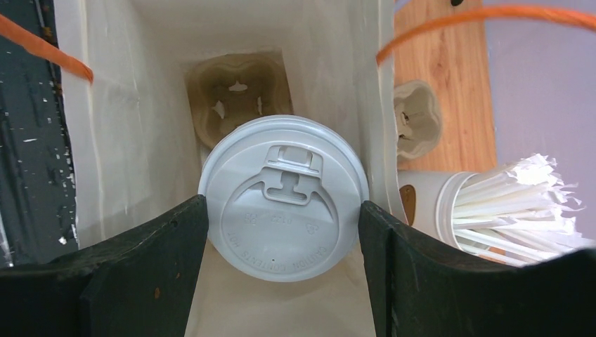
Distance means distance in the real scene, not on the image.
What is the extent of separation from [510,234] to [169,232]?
392mm

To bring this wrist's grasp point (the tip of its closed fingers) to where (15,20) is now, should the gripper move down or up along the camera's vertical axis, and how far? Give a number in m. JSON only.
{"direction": "up", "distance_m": 0.158}

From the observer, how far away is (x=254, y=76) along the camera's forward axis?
0.311m

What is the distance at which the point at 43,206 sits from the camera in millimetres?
298

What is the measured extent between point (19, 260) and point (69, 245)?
4.0 cm

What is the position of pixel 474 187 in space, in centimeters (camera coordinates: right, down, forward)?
(20.5, 2.4, 34.3)

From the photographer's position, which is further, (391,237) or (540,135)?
(540,135)

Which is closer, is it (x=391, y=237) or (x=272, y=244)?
(x=391, y=237)

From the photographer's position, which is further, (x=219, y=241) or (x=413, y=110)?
(x=413, y=110)

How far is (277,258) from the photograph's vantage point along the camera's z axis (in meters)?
0.151

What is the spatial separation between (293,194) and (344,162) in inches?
1.09

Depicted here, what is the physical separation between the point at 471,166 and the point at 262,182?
1.966ft

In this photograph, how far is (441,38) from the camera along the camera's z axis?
22.01 inches

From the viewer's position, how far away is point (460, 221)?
35.8 centimetres

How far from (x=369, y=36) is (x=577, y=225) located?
64.8 centimetres

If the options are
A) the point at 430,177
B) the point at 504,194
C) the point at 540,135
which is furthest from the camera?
the point at 540,135

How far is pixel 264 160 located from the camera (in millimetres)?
134

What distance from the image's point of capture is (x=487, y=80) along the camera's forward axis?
2.057 ft

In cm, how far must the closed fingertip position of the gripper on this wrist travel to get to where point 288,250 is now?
2.4

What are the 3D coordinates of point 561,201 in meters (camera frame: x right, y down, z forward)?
(0.270, 0.035, 0.302)

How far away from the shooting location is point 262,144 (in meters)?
0.132

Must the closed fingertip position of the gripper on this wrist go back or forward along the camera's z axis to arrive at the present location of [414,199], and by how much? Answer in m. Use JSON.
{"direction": "forward", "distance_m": 0.249}

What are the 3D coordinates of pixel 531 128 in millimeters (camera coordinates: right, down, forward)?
(462, -74, 583)

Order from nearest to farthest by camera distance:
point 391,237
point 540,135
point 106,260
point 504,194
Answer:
point 106,260
point 391,237
point 504,194
point 540,135

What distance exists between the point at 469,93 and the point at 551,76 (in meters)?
0.131

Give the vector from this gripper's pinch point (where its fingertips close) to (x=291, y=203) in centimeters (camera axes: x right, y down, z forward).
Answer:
(0.4, 0.0, -0.6)

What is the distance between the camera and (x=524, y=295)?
0.145 ft
